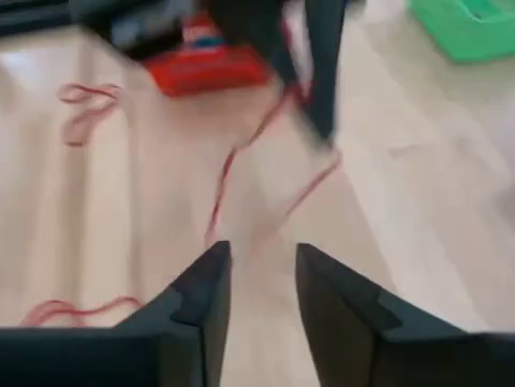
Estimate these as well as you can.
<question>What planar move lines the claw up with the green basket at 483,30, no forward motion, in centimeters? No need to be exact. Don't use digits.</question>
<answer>right: twenty-three centimetres, then up: nine centimetres</answer>
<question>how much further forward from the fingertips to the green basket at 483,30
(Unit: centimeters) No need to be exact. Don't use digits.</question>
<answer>twenty-eight centimetres</answer>
